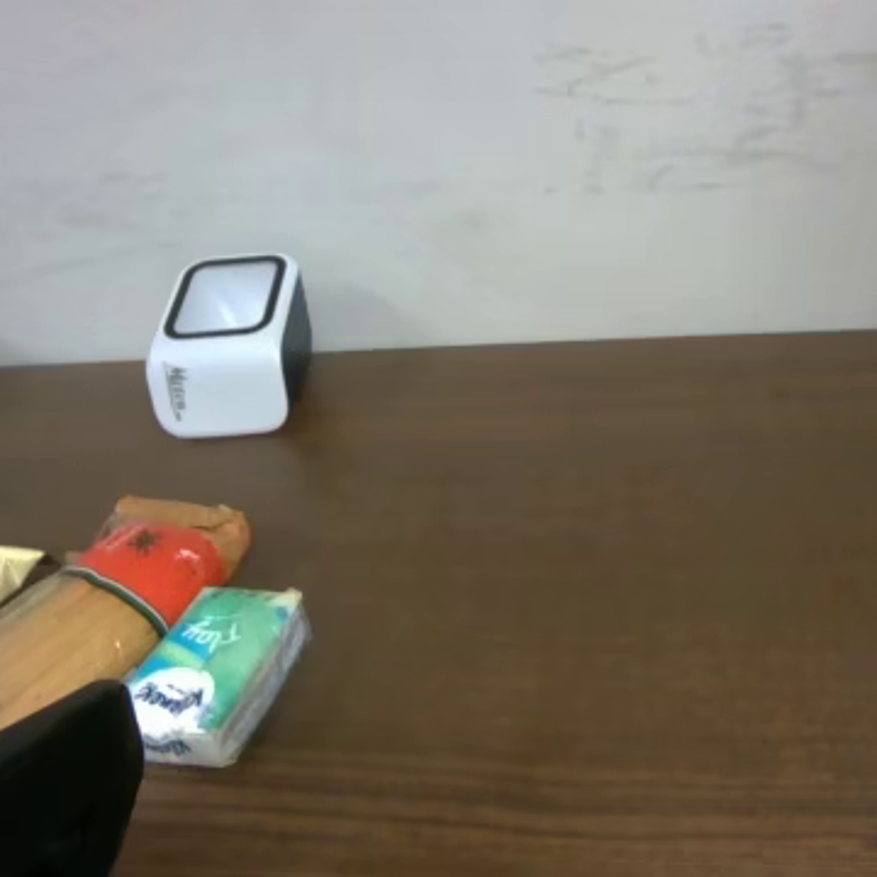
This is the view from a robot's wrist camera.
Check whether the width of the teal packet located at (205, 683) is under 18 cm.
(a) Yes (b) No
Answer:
(a)
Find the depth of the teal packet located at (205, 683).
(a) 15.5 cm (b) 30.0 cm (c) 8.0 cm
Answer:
(b)
